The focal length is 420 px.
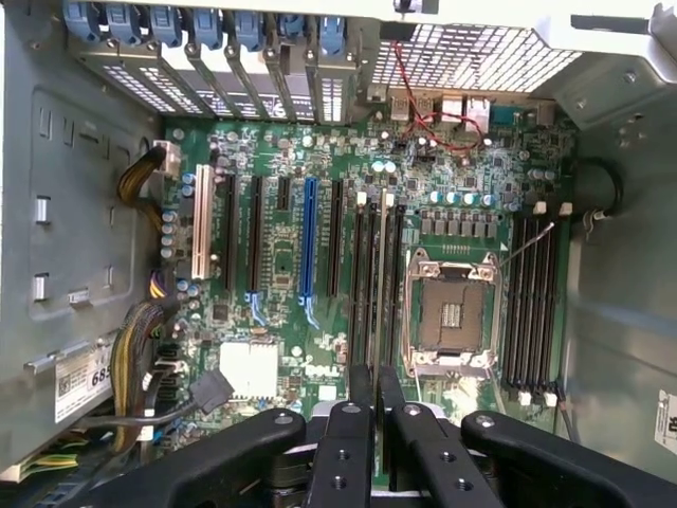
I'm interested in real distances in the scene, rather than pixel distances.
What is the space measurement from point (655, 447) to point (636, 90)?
0.204m

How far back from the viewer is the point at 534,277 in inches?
12.91

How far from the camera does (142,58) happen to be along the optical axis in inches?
8.37

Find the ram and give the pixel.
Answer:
[378, 287]

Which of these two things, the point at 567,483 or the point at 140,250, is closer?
the point at 567,483

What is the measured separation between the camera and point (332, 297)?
1.063 feet

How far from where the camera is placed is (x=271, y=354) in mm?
322

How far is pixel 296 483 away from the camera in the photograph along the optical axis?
0.325 ft

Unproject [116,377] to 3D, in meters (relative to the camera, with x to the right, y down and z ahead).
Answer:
(-0.130, 0.070, 0.244)

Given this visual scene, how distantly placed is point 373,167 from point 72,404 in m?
0.249

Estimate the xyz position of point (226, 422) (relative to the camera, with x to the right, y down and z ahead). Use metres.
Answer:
(-0.087, 0.129, 0.326)

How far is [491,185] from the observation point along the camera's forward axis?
0.325m

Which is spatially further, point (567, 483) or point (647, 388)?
point (647, 388)

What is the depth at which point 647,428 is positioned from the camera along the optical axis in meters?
0.249

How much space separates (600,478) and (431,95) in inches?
10.62

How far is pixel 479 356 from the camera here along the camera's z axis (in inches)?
12.96

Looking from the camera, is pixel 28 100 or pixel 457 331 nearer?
pixel 28 100

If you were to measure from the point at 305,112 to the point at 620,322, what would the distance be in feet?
0.848

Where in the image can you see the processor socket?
[450, 311]
